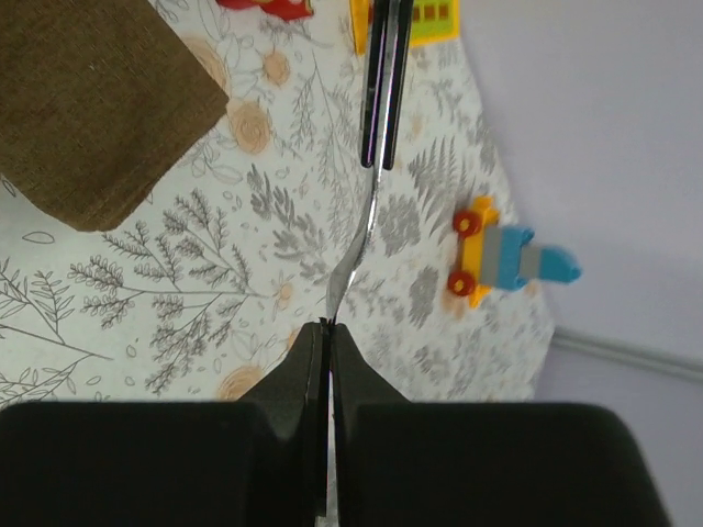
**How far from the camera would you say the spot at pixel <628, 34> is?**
Around 376 millimetres.

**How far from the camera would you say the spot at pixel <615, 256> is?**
Around 657 millimetres.

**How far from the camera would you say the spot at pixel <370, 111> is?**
Around 112 millimetres.

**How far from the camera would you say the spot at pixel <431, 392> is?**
Around 516 millimetres.

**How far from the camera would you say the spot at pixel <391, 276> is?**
Around 410 millimetres.

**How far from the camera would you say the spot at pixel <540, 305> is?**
Around 834 millimetres.

